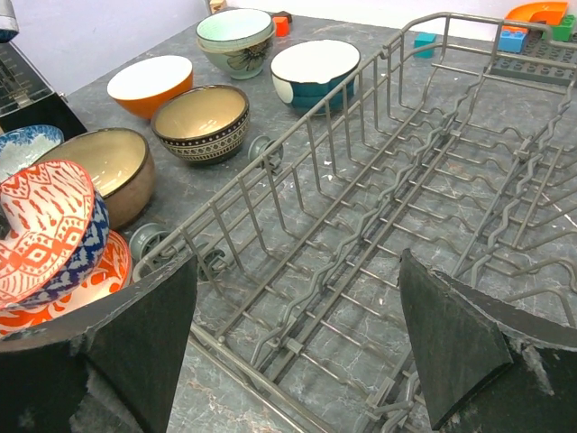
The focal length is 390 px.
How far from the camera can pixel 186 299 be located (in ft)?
0.440

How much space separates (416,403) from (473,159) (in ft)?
0.855

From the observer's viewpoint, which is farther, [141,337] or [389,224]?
[389,224]

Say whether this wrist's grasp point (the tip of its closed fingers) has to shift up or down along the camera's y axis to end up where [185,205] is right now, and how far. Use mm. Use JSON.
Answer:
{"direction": "up", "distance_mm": 30}

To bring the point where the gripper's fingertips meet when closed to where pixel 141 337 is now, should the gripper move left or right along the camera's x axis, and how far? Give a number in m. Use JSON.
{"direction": "left", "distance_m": 0.040}

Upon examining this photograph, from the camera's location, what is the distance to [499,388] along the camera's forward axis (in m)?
0.073

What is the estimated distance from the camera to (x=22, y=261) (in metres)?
0.304

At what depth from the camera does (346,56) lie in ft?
1.565

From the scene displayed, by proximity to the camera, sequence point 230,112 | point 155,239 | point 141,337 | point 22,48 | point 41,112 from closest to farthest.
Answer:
point 141,337
point 155,239
point 230,112
point 41,112
point 22,48

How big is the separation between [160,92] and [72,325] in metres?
0.470

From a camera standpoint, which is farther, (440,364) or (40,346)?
(440,364)

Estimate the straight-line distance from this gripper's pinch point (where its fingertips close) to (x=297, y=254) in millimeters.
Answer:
207

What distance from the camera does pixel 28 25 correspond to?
659 mm

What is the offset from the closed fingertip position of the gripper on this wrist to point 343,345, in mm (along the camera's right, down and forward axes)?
(38, 79, 140)

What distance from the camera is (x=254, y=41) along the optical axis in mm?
543

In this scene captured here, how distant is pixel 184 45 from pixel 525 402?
31.45 inches

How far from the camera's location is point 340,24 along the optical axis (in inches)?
27.42

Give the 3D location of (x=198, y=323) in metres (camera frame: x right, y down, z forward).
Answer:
(-0.074, 0.088, 0.324)

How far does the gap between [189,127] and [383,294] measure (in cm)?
31.1

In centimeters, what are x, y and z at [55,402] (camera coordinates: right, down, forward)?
(-3.8, 3.0, 6.4)

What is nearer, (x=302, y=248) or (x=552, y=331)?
(x=552, y=331)

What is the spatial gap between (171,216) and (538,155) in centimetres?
36.9

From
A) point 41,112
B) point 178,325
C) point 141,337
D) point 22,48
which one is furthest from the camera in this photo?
point 22,48

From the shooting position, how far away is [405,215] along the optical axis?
366 millimetres

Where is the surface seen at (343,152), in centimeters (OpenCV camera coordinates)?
(6.4, -7.4, 44.6)

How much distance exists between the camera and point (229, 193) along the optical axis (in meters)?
0.428

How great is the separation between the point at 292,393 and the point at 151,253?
137 millimetres
